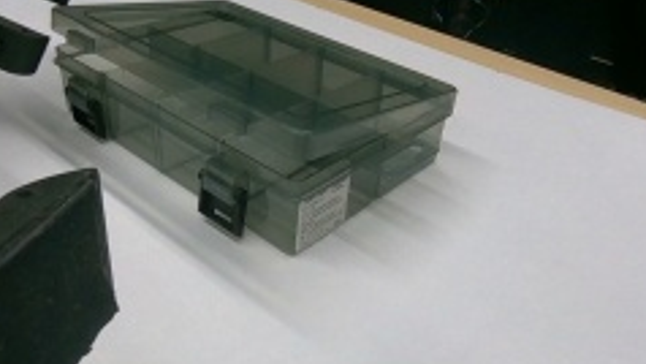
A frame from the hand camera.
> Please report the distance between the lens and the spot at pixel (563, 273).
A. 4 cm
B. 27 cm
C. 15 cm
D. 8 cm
B
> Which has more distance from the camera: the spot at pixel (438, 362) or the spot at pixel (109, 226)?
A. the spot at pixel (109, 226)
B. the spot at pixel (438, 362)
A
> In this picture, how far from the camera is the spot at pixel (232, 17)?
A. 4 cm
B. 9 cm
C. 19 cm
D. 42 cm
D
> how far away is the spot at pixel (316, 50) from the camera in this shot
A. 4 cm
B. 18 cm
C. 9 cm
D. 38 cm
D
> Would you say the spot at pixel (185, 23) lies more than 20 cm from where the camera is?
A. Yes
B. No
A
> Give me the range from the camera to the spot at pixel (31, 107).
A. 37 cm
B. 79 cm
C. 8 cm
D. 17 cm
A
